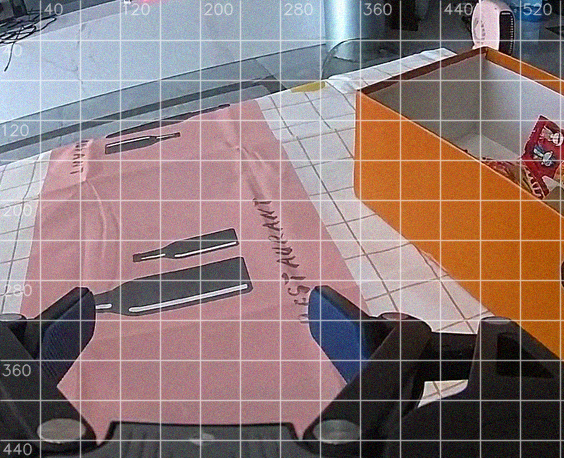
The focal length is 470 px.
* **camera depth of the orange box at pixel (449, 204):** 350 mm.
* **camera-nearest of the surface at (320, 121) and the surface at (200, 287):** The surface at (200, 287).
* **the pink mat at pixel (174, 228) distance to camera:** 447 mm.
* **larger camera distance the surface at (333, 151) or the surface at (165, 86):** The surface at (165, 86).
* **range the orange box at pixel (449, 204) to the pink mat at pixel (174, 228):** 255 mm.
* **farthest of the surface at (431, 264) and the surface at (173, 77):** The surface at (173, 77).
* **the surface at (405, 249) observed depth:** 410 mm.
